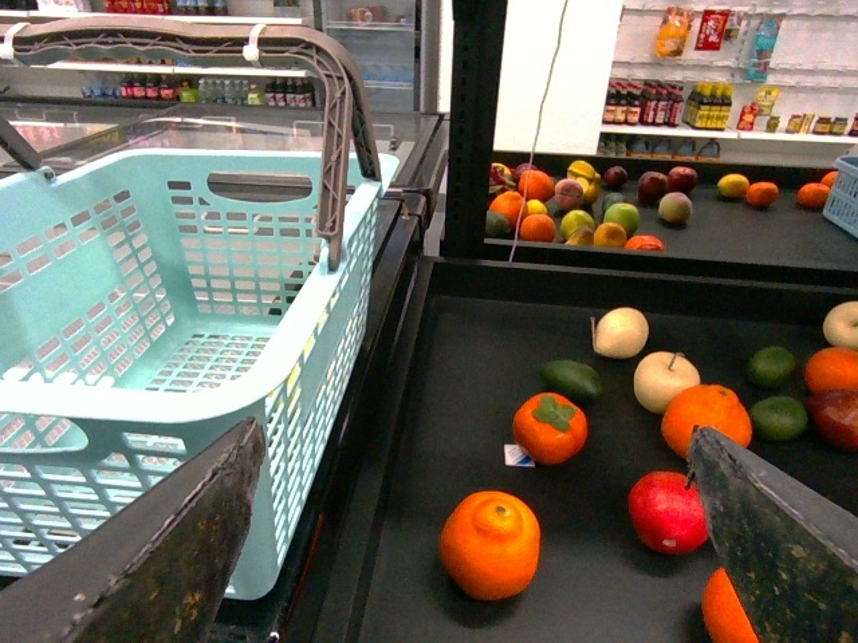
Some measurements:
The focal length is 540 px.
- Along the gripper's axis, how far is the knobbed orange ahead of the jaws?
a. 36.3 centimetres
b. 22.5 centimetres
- b
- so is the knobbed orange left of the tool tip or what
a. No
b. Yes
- a
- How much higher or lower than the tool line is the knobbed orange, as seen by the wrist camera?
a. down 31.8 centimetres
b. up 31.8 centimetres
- a
